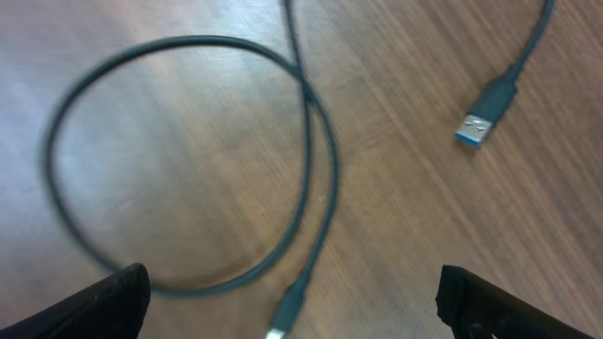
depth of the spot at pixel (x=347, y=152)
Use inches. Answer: 6.5 inches
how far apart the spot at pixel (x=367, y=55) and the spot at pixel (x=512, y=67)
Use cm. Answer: 7.7 centimeters
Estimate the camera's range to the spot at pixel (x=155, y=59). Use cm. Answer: 16.9 centimeters
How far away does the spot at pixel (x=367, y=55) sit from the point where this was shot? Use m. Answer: 0.165 meters
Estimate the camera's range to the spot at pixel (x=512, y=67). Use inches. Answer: 6.4 inches
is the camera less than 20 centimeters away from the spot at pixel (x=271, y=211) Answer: yep
